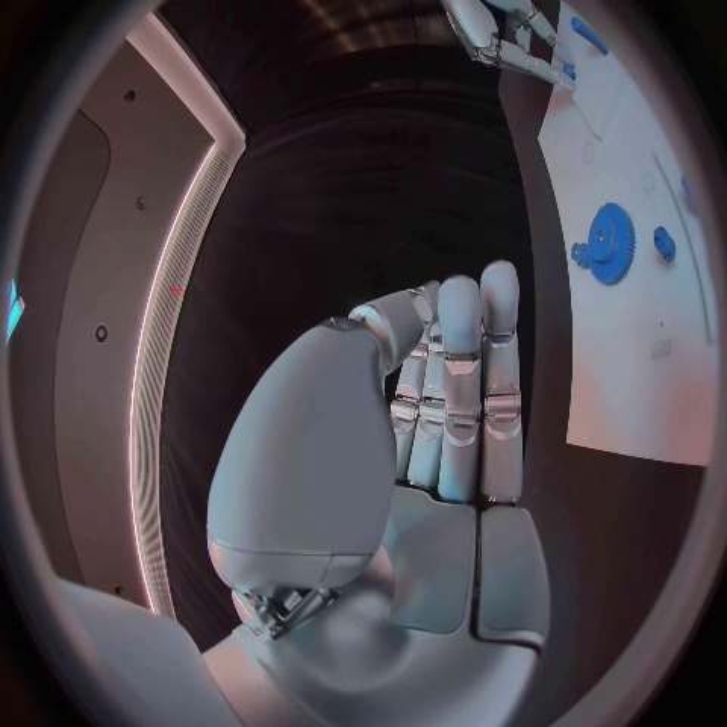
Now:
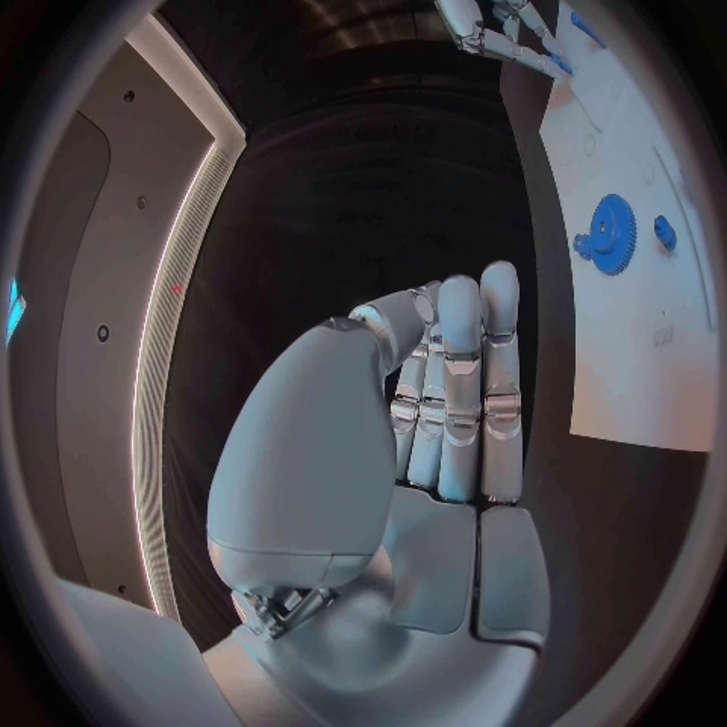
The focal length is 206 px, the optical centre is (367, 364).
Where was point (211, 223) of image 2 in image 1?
[210, 224]
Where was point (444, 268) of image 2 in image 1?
[442, 270]
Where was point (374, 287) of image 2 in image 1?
[373, 287]
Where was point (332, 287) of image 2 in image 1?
[330, 290]
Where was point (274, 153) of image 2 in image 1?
[274, 155]
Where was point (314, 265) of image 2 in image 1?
[312, 269]
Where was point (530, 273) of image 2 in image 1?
[529, 278]
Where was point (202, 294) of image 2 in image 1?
[200, 295]
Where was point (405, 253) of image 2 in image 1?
[403, 258]
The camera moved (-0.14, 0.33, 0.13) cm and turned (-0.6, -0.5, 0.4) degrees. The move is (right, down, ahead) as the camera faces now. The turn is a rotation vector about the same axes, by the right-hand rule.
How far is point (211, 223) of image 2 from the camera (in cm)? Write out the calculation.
In image 1: (210, 224)
Lens distortion: too large to triangulate
Estimated depth ~ 100.4 cm
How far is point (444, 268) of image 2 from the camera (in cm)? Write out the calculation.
In image 1: (442, 270)
Lens distortion: too large to triangulate
Estimated depth ~ 58.9 cm
